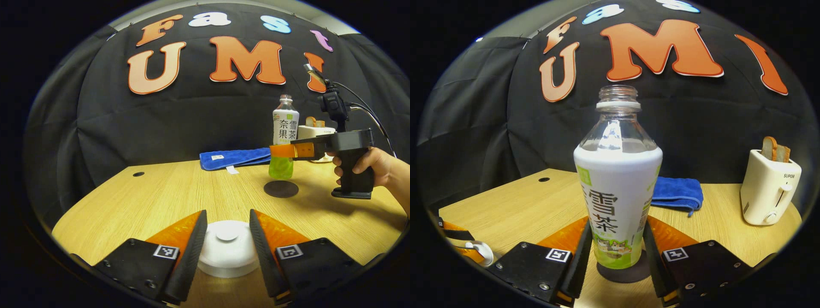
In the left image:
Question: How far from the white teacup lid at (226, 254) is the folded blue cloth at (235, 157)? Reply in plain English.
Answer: The 3D distance between the folded blue cloth at (235, 157) and the white teacup lid at (226, 254) comes to 508 millimetres.

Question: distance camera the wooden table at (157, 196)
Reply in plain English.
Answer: The z-distance from the camera to the wooden table at (157, 196) is 356 millimetres.

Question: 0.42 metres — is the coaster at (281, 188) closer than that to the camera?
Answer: yes

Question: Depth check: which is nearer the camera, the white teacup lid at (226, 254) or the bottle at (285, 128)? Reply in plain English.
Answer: Comparing the white teacup lid at (226, 254) and the bottle at (285, 128), the smaller distance from the camera belongs to the white teacup lid.

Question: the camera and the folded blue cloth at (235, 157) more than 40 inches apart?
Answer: no

